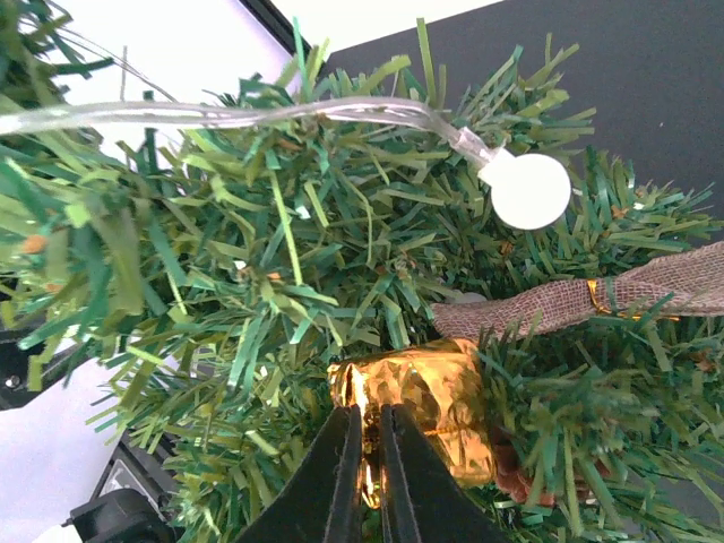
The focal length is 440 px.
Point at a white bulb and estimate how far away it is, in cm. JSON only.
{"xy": [528, 183], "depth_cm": 8.9}
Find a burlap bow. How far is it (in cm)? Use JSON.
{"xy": [690, 277], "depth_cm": 13.3}
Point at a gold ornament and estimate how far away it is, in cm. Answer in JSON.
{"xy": [433, 378], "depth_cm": 10.4}
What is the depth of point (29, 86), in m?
0.079
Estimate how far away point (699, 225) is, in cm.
14.7
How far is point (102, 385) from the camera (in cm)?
66.8
